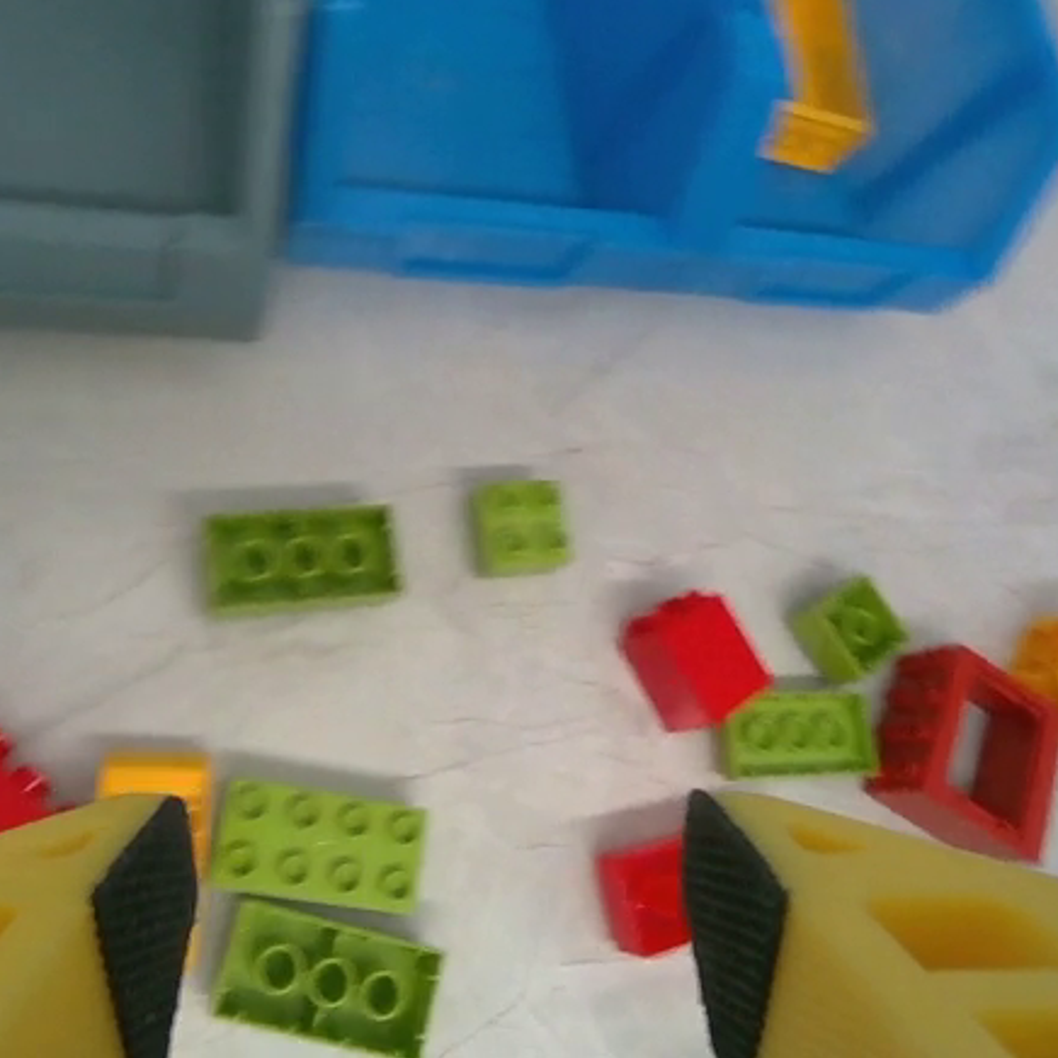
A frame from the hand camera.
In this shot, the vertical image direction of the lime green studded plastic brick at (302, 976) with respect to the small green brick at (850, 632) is down.
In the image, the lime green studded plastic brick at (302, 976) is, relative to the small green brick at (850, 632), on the left.
